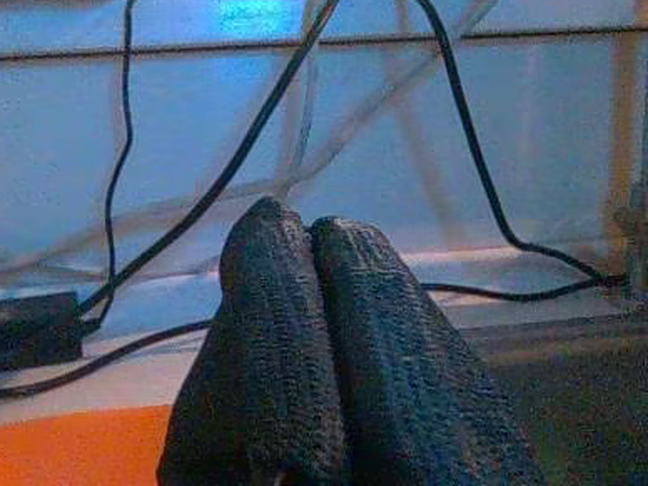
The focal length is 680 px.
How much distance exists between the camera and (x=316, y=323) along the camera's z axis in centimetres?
7.2

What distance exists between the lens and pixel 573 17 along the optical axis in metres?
0.469

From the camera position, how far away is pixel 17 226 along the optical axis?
1.437ft

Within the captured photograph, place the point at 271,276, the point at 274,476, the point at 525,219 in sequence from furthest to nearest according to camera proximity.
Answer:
the point at 525,219, the point at 271,276, the point at 274,476

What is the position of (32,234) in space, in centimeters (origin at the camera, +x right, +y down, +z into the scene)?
(-19.7, -0.5, 44.1)

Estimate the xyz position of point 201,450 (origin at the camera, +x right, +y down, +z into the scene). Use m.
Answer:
(-0.012, 0.019, 0.064)

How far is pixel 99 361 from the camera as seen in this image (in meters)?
0.405

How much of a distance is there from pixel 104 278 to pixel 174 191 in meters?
0.076

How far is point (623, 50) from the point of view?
0.498 meters

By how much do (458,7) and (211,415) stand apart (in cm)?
42.7

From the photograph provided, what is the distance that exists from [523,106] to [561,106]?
0.029 meters

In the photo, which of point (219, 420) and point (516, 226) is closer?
point (219, 420)

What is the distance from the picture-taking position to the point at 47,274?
17.47 inches

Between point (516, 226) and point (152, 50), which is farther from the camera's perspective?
point (516, 226)

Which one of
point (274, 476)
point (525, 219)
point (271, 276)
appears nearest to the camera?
point (274, 476)

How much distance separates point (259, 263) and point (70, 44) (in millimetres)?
382

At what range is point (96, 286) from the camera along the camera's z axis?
450 mm

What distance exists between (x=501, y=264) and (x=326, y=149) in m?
0.156

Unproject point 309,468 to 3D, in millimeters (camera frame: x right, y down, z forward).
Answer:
(-1, 19, 59)

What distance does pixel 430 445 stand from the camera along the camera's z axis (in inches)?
2.40

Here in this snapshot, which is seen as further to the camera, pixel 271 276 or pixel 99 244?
pixel 99 244

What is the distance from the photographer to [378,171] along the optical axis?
489 millimetres
